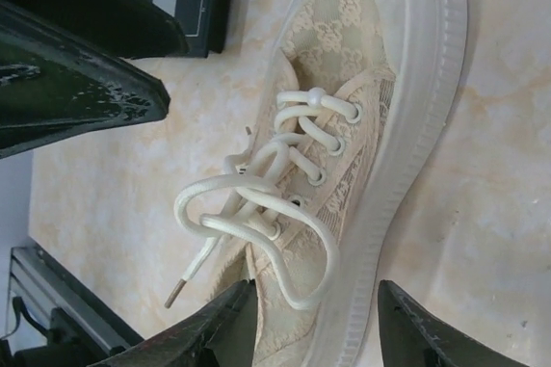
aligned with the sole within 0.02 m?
no
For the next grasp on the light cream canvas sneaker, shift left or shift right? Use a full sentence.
The light cream canvas sneaker is positioned to the gripper's right.
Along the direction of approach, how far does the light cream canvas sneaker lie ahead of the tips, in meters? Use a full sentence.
For the fingertips to be even with the light cream canvas sneaker, the arm must advance 0.099 m.
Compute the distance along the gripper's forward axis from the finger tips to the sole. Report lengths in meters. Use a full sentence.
The axial distance from the jaws to the sole is 0.084 m.
